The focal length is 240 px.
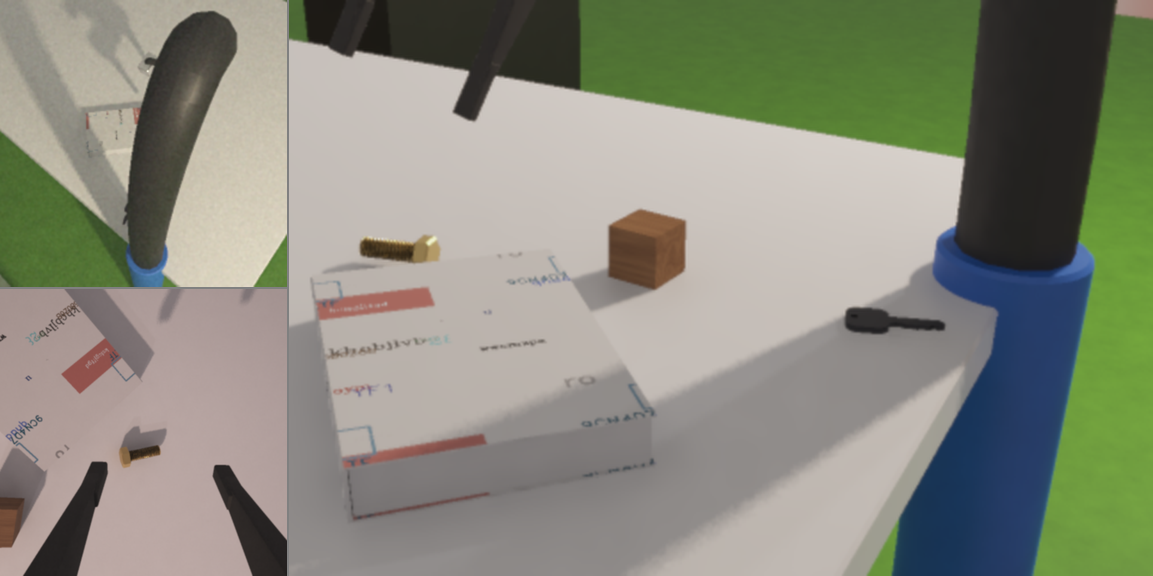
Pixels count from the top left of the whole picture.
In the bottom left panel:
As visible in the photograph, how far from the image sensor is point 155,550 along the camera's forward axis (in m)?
0.271

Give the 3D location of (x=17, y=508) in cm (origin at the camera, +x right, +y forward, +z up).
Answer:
(-10.6, 20.4, -6.4)

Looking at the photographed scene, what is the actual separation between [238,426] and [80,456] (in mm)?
195

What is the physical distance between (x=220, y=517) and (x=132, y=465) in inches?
5.33

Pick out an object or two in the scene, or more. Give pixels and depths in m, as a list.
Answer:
- bolt [137,454]: 0.245 m

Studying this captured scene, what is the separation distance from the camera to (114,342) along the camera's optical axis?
248mm

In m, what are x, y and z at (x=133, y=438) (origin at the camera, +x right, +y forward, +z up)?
(-0.011, 0.258, -0.007)

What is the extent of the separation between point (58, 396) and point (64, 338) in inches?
2.02

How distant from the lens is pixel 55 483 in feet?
0.781

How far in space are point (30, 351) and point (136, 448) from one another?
5.31 inches

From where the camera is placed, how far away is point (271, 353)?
0.305 metres

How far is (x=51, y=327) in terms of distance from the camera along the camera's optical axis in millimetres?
208

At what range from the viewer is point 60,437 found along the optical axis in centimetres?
21.4

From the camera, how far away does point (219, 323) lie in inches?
11.08

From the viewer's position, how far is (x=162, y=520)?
0.892 ft
